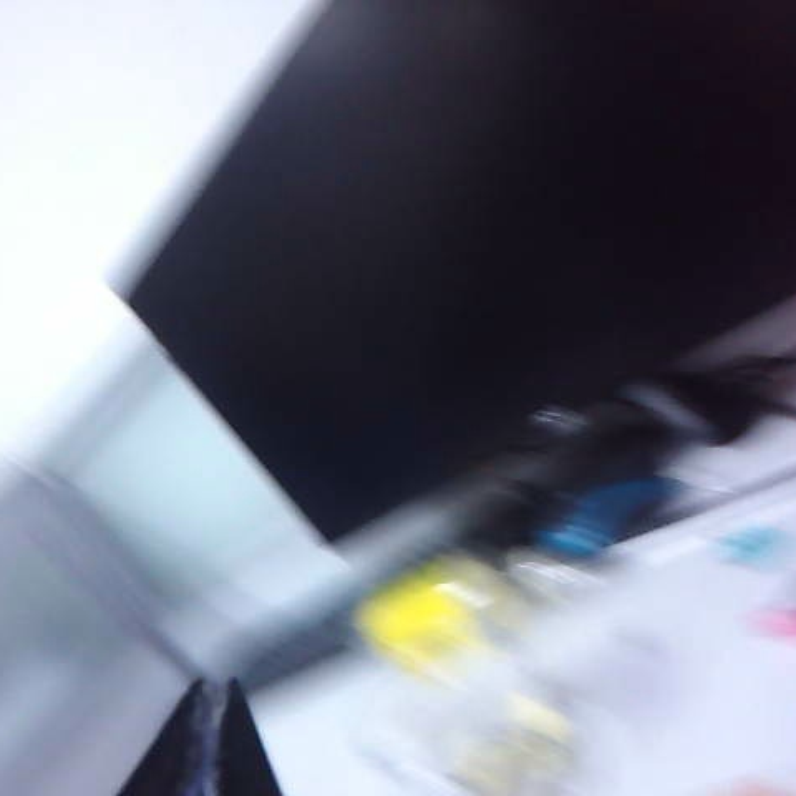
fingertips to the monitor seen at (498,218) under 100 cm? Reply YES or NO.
YES
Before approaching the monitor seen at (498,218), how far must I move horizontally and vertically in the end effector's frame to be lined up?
right 13.3 cm, down 7.5 cm
